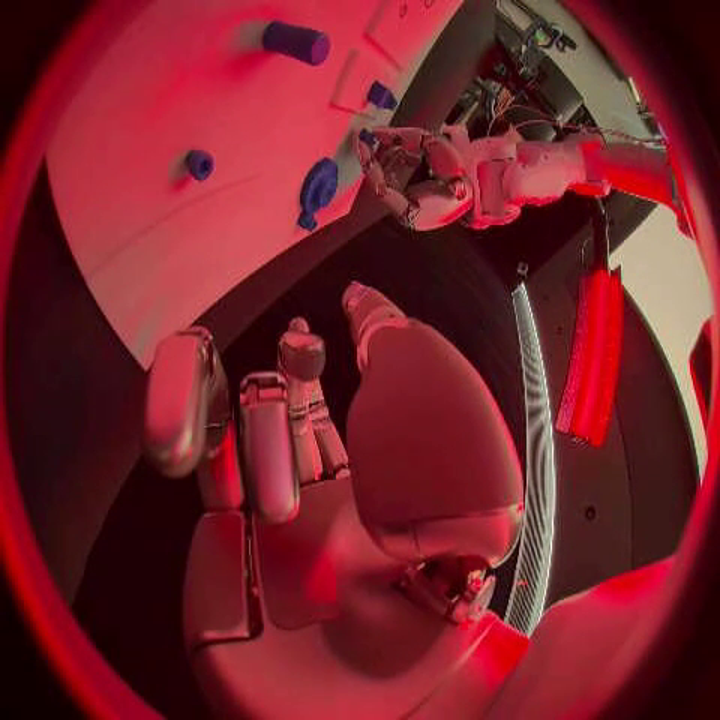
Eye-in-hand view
### How far off is pixel (197, 243) from whoever took this picture? Answer in inches. Number only.
5

### For the log: distance between pixel (248, 156) and pixel (314, 179)? Answer in inches. Number only.
4

### I need to know if pixel (314, 179) is closer than 3.8in to the camera. True or false?
false

### Please tell me the depth of pixel (240, 185) as seen from the camera. Answer in inches. Number only.
5

### Checking: how far is pixel (197, 243) from pixel (254, 153)? Answer in inches. Number only.
3

### Tell me the distance between the camera and pixel (248, 156). Answer in inches. Number only.
4

